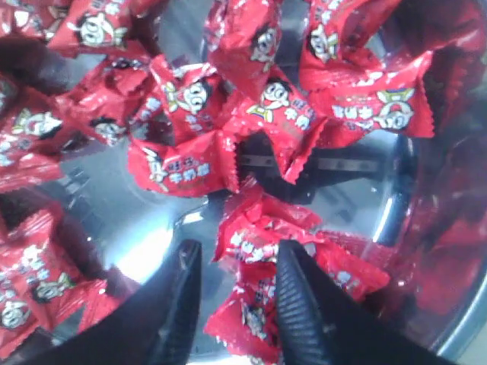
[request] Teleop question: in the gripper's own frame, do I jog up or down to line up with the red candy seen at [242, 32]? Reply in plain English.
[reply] Shift up.
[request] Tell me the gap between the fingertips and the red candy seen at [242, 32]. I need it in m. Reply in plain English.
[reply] approx 0.072 meters
